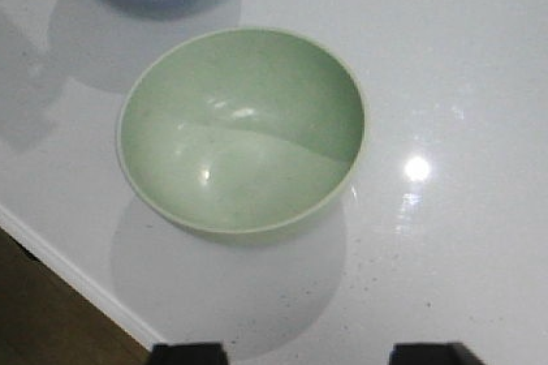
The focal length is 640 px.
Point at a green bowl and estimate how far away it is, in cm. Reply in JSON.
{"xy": [241, 127], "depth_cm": 41.0}
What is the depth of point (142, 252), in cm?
37.2
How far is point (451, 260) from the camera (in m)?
0.362
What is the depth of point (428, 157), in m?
0.394
